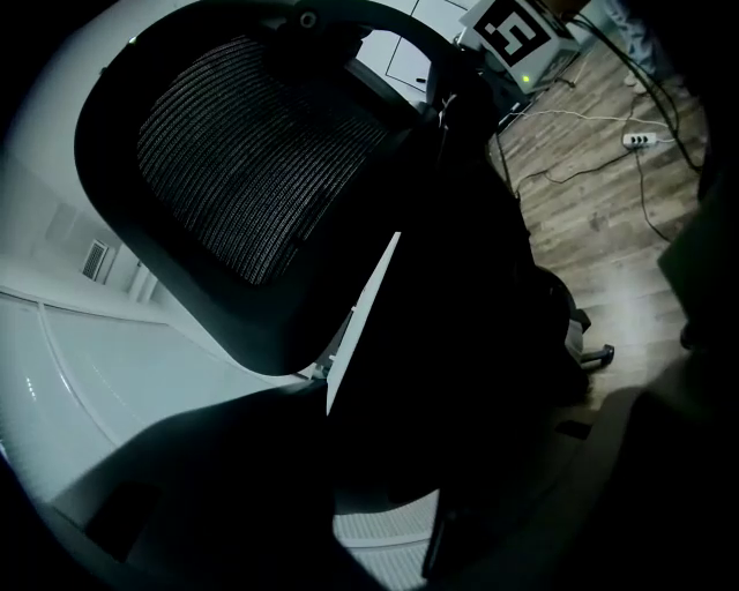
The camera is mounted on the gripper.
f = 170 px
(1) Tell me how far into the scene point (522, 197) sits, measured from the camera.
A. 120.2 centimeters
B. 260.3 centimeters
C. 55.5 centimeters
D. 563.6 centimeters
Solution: A.
